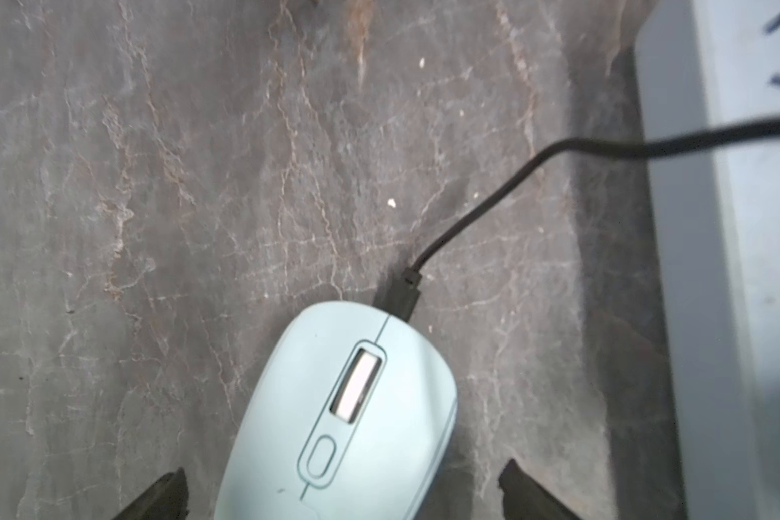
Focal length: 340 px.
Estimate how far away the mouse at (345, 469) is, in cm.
9.5
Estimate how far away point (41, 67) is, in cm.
16.7
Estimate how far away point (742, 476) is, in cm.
7.4
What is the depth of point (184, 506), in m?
0.096
